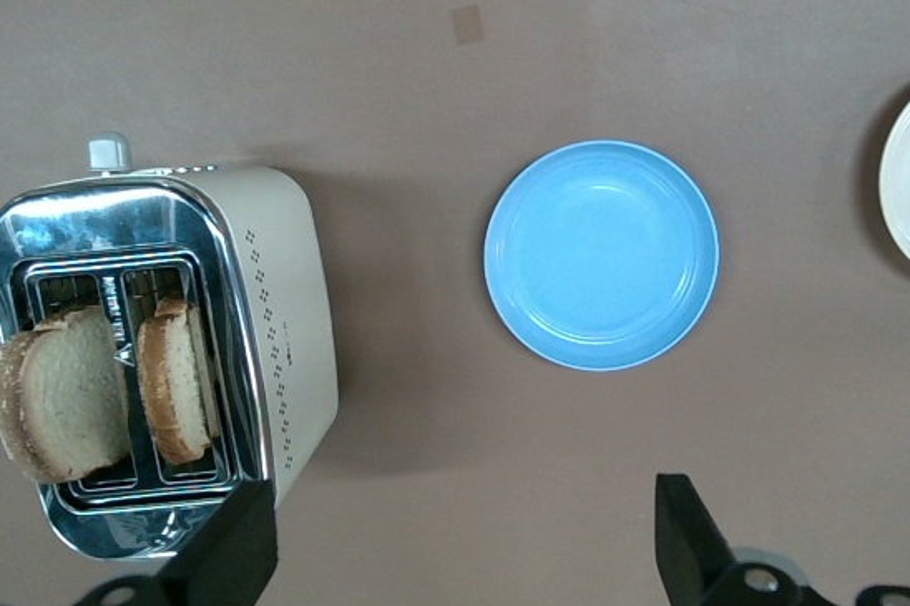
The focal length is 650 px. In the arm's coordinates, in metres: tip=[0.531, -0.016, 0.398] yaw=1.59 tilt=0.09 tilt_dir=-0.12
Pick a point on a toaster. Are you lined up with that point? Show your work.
Toaster: pixel (118, 239)
Going straight down, the gripper lands at: (503, 239)
Gap right in the image: about -0.224 m
Gap up in the image: about 0.033 m
Image right, in the arm's axes = (cos(yaw), sin(yaw)) = (cos(1.59), sin(1.59)) = (-0.019, 1.000)
Image up, in the arm's axes = (-sin(yaw), cos(yaw)) = (-1.000, -0.019)
Move = gap right * image right + gap up * image up = -0.224 * (-0.019, 1.000) + 0.033 * (-1.000, -0.019) = (-0.029, -0.225) m
Target = tip + move = (0.531, -0.016) + (-0.029, -0.225) = (0.502, -0.241) m
Distance to move = sqrt((-0.029)^2 + (-0.225)^2) = 0.227 m
Lined up (within 0.02 m)? 0.227 >= 0.02, so no
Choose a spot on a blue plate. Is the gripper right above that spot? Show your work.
Blue plate: pixel (601, 239)
Going straight down, the gripper lands at: (503, 239)
Gap right in the image: about 0.086 m
Gap up in the image: about -0.005 m
Image right, in the arm's axes = (cos(yaw), sin(yaw)) = (cos(1.59), sin(1.59)) = (-0.019, 1.000)
Image up, in the arm's axes = (-sin(yaw), cos(yaw)) = (-1.000, -0.019)
Move = gap right * image right + gap up * image up = 0.086 * (-0.019, 1.000) + (-0.005) * (-1.000, -0.019) = (0.003, 0.086) m
Target = tip + move = (0.531, -0.016) + (0.003, 0.086) = (0.534, 0.070) m
Distance to move = sqrt(0.003^2 + 0.086^2) = 0.086 m
Lined up (within 0.02 m)? 0.086 >= 0.02, so no
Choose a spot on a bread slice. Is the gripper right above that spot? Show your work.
Bread slice: pixel (57, 372)
Going straight down, the gripper lands at: (503, 239)
Gap right in the image: about -0.260 m
Gap up in the image: about -0.043 m
Image right, in the arm's axes = (cos(yaw), sin(yaw)) = (cos(1.59), sin(1.59)) = (-0.019, 1.000)
Image up, in the arm's axes = (-sin(yaw), cos(yaw)) = (-1.000, -0.019)
Move = gap right * image right + gap up * image up = -0.260 * (-0.019, 1.000) + (-0.043) * (-1.000, -0.019) = (0.048, -0.259) m
Target = tip + move = (0.531, -0.016) + (0.048, -0.259) = (0.579, -0.275) m
Distance to move = sqrt(0.048^2 + (-0.259)^2) = 0.263 m
Lined up (within 0.02 m)? 0.263 >= 0.02, so no
